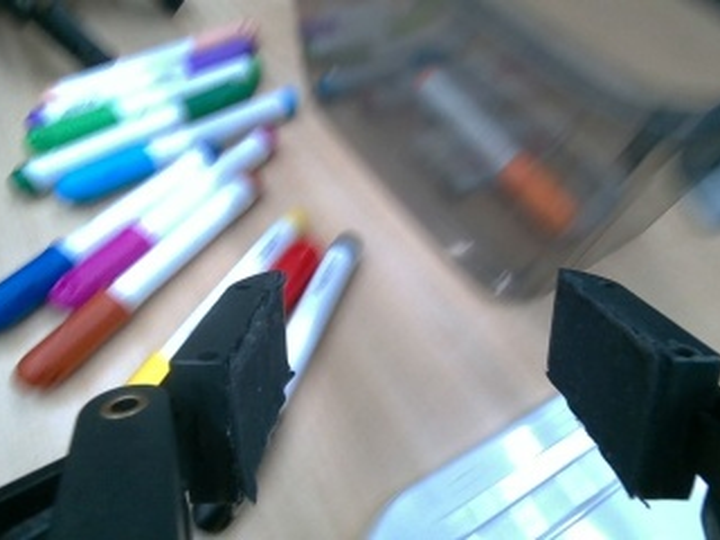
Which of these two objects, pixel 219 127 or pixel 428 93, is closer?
pixel 428 93

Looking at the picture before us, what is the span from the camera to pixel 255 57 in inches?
12.82

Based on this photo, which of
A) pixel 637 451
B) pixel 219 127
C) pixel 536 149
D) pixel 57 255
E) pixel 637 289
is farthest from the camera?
pixel 219 127

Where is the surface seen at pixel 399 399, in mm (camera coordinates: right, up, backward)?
(17, -55, -207)

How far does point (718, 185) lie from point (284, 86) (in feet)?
0.818

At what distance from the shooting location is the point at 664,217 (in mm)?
276

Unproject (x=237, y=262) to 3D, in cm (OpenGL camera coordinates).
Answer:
(-5.9, 0.4, -23.8)

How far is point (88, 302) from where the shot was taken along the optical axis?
20.4 cm

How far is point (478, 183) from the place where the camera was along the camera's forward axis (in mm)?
202

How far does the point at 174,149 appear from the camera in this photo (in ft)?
0.845

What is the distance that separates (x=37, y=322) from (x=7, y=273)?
3.2 centimetres

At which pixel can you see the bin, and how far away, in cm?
[622,136], 12.9 cm

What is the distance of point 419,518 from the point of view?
7.17 inches

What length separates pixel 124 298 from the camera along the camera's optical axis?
209mm

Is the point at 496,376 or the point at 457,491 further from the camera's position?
the point at 496,376

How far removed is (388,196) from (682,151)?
0.160 metres

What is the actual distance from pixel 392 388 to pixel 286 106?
0.574 ft

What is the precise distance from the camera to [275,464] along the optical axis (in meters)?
0.190
